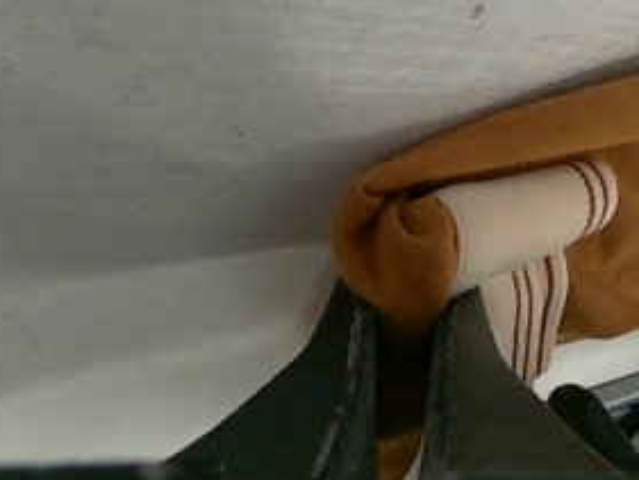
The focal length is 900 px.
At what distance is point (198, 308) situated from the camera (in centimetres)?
15.7

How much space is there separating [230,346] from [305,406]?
84 millimetres

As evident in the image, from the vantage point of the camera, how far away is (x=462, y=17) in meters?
0.119

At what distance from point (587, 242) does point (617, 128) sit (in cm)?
3.5

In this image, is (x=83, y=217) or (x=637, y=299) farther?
(x=637, y=299)

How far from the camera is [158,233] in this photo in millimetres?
133

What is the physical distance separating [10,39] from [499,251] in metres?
0.076

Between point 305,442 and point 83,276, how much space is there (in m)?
0.063

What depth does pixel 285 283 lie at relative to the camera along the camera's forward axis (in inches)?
6.39

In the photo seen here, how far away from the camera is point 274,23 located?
0.107 meters

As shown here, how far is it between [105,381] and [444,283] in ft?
0.220

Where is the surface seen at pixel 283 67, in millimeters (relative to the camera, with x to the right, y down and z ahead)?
(-4, -22, 114)

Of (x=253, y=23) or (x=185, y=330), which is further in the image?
(x=185, y=330)

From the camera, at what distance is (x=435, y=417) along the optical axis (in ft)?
0.289

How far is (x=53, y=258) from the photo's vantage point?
128mm

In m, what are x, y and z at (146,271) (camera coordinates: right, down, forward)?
(-0.025, 0.005, 0.141)

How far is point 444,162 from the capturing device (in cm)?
13.8

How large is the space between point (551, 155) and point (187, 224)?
0.060 meters

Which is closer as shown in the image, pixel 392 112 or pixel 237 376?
pixel 392 112

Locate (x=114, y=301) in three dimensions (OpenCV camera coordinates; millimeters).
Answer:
(-31, 9, 144)

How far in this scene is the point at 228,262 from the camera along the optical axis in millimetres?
148

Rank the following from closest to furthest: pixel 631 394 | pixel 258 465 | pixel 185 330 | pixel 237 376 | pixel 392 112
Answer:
pixel 258 465
pixel 392 112
pixel 185 330
pixel 237 376
pixel 631 394

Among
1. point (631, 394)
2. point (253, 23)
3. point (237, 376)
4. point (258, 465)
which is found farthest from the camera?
point (631, 394)
